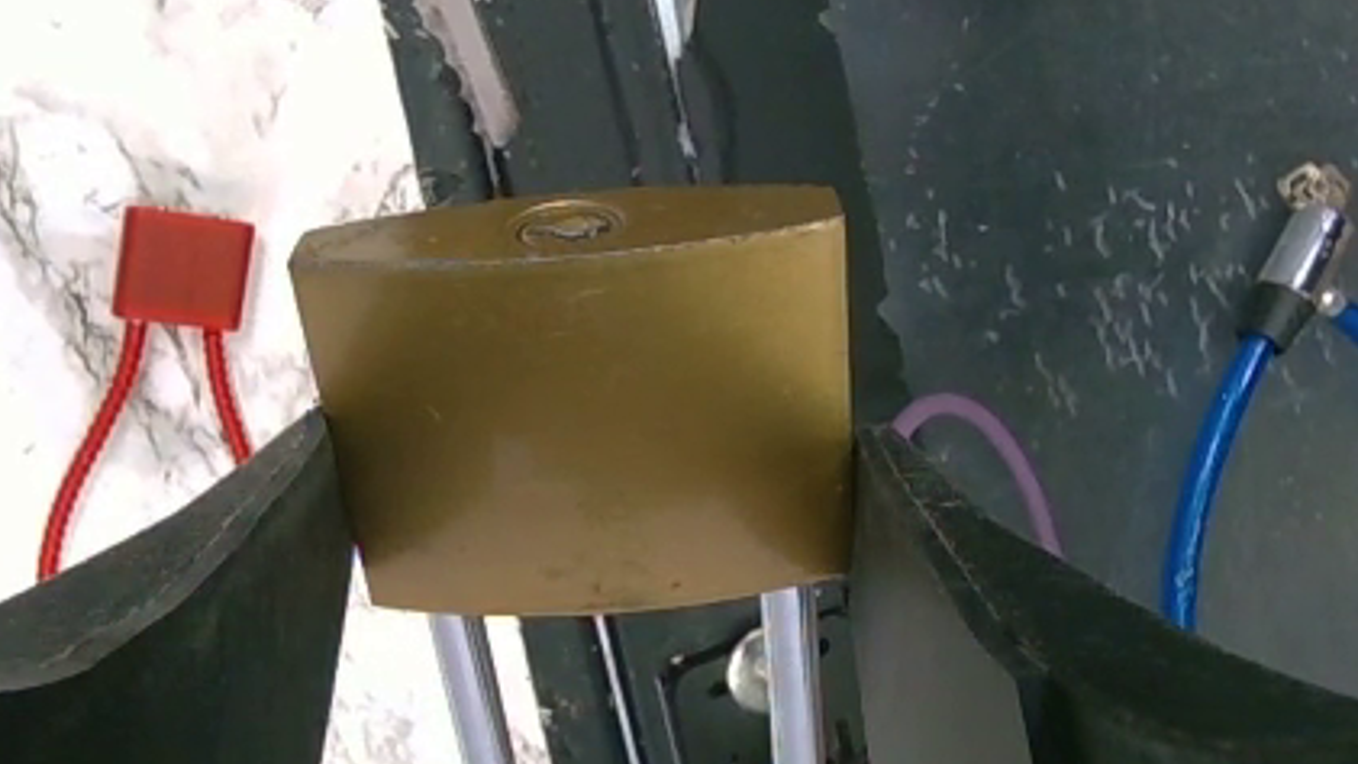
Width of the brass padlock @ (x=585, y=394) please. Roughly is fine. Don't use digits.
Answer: Five centimetres.
